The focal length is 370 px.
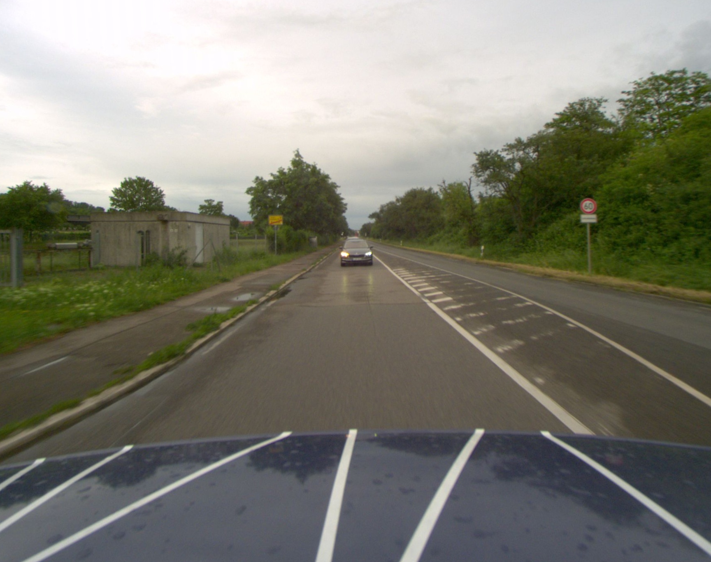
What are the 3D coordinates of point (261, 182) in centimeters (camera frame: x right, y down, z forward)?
(-927, -972, 3599)

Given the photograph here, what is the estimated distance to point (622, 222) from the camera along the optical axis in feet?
55.8

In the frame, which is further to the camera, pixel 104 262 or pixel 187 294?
pixel 104 262

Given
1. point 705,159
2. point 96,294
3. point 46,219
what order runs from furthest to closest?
1. point 46,219
2. point 705,159
3. point 96,294

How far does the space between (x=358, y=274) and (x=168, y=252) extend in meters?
11.9

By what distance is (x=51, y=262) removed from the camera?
17.4 m

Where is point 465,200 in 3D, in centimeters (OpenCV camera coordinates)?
(1024, -755, 3428)

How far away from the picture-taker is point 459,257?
26.2 metres

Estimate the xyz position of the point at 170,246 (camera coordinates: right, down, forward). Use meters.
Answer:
(-10.52, -2.00, 21.18)

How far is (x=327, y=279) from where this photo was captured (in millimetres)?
15237

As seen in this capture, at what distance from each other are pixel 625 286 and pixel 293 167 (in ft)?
106

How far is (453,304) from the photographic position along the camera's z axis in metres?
8.67

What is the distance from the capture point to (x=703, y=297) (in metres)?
8.92

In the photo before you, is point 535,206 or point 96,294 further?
point 535,206

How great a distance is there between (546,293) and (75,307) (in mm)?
11852

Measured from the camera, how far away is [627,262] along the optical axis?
15.2m

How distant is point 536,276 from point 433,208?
2046 inches

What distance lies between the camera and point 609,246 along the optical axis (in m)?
16.8

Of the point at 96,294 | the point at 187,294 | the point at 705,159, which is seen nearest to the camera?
the point at 96,294

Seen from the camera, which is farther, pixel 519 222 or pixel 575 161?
pixel 519 222

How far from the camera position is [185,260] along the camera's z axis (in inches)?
830

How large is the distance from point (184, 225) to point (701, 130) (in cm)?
2730

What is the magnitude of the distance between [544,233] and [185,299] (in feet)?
71.2
